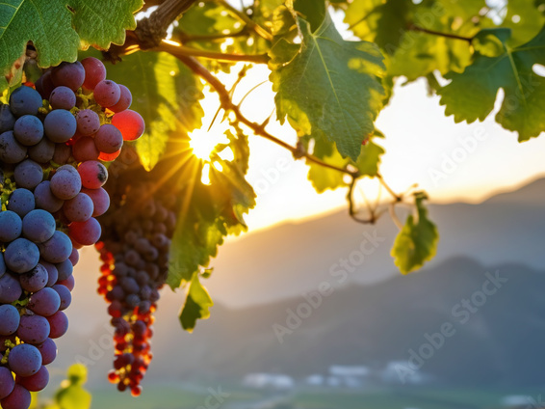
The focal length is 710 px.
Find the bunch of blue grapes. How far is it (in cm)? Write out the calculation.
Position in the image: (39, 217)
Opposite edges: (2, 408), (74, 64)
Size in pixels = sqrt((74 - 2)^2 + (408 - 64)^2) = 351 px
Real size ≈ 17.0 cm
Distance from the camera = focal length * real size / size in pixels = 710 * 17.0 / 351 = 34.4 cm
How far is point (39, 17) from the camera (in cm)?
34.7
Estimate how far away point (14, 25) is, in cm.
34.1
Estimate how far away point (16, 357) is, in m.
0.322
